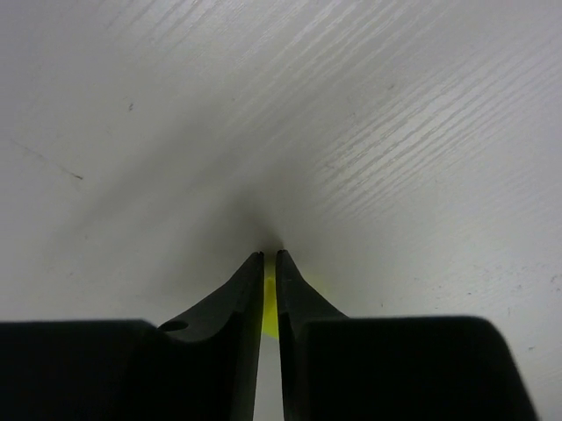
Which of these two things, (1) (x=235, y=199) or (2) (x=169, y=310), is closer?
(1) (x=235, y=199)

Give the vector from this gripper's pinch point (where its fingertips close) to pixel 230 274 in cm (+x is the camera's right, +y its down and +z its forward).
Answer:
(-1.9, 0.9, 1.1)

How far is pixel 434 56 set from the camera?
118mm

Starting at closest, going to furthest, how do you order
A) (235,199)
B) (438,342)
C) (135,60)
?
1. (438,342)
2. (135,60)
3. (235,199)

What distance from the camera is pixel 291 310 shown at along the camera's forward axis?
0.08m

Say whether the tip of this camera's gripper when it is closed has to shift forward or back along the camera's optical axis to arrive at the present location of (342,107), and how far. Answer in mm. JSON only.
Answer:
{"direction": "back", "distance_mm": 23}

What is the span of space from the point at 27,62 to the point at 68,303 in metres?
0.11

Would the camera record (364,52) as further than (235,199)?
No

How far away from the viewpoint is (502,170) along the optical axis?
0.448 ft

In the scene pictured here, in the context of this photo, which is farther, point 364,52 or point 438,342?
point 364,52

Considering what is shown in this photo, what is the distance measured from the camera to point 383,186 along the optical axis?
141 mm

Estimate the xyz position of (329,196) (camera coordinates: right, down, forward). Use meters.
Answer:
(0.019, -0.007, 0.143)

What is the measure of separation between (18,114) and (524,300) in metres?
0.23

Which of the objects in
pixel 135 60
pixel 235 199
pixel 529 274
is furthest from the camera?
pixel 529 274

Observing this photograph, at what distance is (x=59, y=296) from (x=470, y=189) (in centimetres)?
19.1

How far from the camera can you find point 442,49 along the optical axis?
0.12 metres

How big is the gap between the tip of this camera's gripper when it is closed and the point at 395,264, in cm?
5.8

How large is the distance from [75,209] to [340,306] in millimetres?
127

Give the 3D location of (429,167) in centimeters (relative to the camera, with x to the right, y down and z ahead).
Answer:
(5.8, -1.8, 13.6)

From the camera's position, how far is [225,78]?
0.397 ft

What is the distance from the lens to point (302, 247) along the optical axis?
0.15 meters

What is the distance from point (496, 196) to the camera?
5.62 inches

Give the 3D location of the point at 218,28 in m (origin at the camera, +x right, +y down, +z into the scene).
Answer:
(-0.021, -0.061, 0.114)

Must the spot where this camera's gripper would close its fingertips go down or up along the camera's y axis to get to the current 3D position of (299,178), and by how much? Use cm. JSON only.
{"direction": "up", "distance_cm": 3.3}

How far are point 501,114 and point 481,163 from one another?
0.76 inches

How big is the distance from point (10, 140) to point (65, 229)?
4.0cm

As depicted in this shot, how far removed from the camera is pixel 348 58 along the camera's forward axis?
0.390 feet
